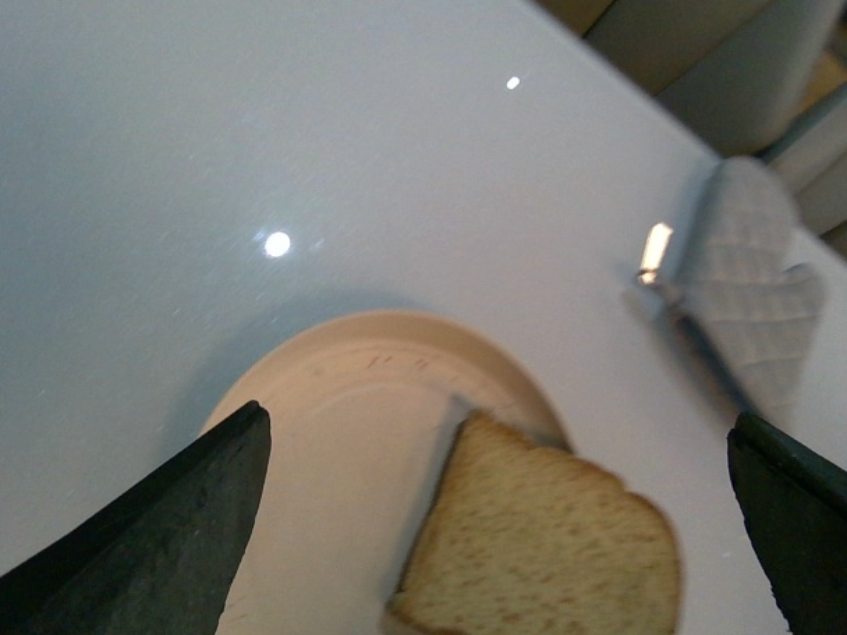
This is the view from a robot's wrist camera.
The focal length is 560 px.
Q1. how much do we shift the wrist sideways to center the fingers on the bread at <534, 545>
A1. Right 3.8 cm.

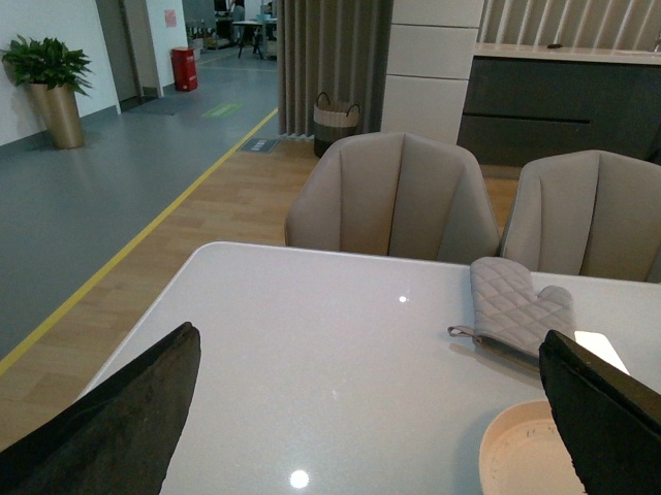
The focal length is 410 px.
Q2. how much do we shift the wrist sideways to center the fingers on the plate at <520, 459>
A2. Right 19.6 cm.

